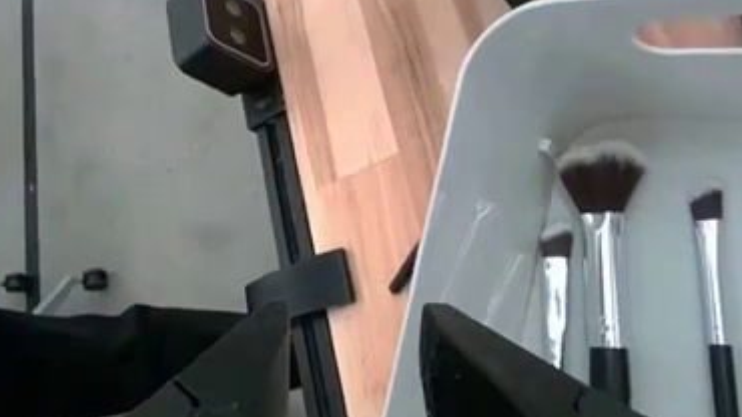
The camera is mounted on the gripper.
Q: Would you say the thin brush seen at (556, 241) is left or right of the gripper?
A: right
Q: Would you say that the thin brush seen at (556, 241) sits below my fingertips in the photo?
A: No.
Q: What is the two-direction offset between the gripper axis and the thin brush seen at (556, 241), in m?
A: Shift 0.085m to the right and 0.035m down.
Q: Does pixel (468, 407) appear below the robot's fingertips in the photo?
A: Yes.
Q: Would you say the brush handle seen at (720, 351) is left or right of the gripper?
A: right
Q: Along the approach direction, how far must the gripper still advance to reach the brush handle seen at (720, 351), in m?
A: Around 0.077m to go.
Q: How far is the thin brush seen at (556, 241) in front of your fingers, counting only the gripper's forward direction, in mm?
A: Something like 124mm.
